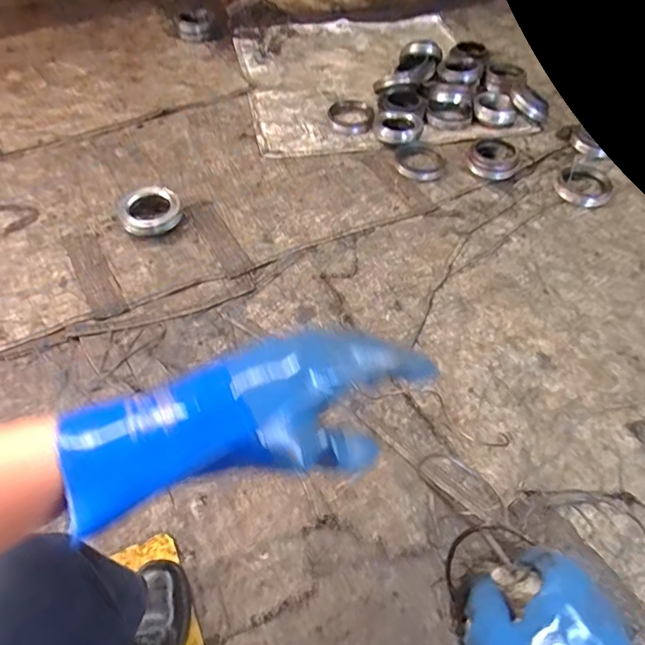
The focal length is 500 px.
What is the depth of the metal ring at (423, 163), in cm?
146.9
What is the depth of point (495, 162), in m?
1.455
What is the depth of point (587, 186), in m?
1.409
